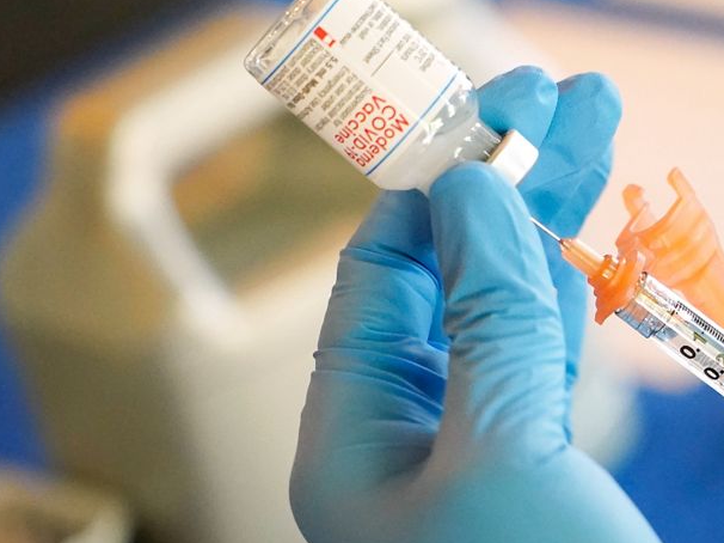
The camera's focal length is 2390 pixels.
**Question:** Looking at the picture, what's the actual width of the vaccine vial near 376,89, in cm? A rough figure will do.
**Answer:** About 2 cm

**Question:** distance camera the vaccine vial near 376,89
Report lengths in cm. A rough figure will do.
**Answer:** About 39 cm

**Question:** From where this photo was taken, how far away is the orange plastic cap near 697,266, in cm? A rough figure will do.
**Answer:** About 42 cm

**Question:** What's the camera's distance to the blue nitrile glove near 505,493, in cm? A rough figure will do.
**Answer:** About 39 cm

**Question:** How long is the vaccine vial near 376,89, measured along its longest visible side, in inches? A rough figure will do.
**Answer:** About 2 in

